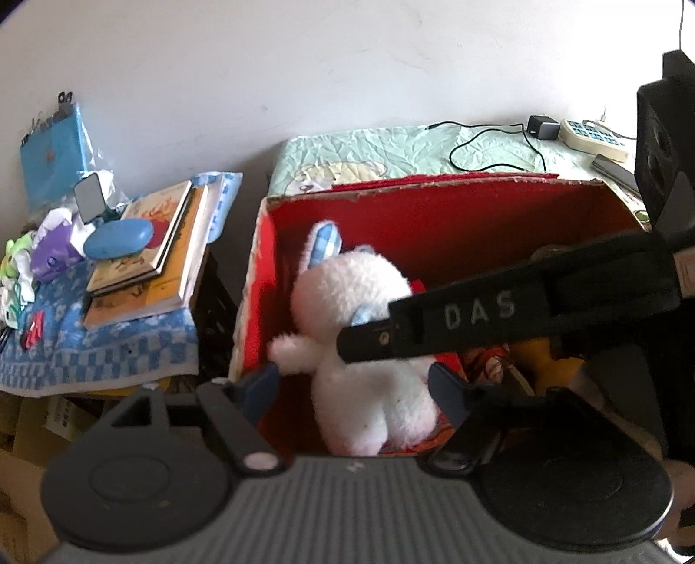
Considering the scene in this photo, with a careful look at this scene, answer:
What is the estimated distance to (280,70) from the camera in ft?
1.52

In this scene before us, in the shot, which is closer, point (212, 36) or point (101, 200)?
point (212, 36)

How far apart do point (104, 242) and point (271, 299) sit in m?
0.36

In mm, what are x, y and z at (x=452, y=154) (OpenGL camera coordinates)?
(155, 222, -489)

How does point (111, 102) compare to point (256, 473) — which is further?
point (111, 102)

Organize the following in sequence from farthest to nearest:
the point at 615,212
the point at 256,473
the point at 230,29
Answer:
the point at 230,29 > the point at 615,212 > the point at 256,473

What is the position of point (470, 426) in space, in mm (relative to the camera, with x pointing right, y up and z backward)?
(29, -36, -76)

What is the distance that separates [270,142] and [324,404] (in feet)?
1.85

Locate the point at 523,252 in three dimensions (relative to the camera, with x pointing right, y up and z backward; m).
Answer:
(0.151, 0.033, -0.270)

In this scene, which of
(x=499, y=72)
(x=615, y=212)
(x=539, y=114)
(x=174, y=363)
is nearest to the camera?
(x=615, y=212)

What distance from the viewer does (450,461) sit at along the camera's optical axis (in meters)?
0.06

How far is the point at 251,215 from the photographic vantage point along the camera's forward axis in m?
0.70

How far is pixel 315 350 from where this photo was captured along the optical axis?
16.9 cm

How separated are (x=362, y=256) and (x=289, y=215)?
74 mm

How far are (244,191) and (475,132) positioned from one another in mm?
491

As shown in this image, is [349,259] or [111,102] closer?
[349,259]

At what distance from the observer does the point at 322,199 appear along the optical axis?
0.22 meters

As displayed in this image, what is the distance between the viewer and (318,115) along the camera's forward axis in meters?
0.54

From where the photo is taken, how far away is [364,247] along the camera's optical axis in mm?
250

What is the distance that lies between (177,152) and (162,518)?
2.275ft

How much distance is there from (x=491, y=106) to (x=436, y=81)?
128mm

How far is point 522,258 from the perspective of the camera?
27.6 cm

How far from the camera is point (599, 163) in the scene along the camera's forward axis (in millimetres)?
453
